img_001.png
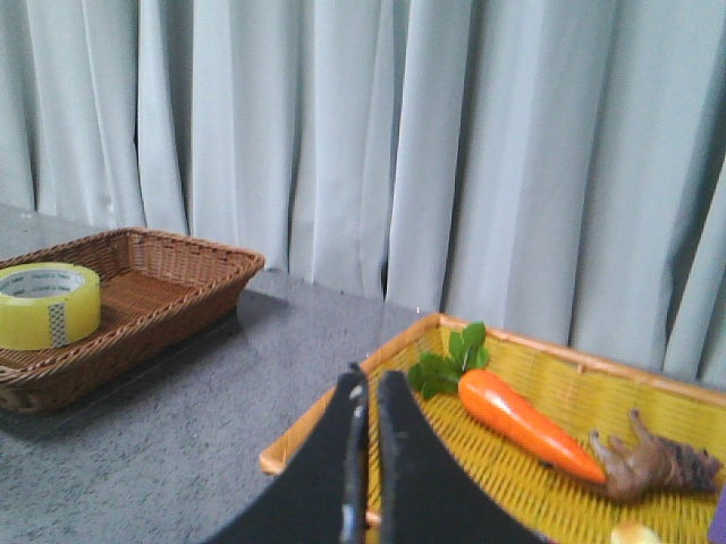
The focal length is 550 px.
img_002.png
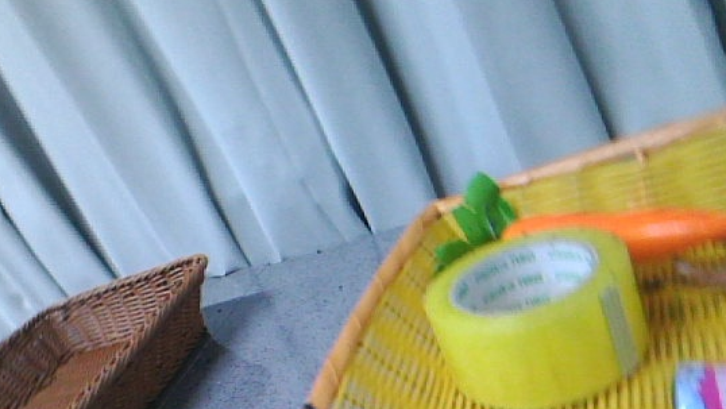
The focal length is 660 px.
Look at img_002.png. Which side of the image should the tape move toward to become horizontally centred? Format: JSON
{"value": "left"}
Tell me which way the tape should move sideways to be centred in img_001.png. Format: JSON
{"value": "right"}
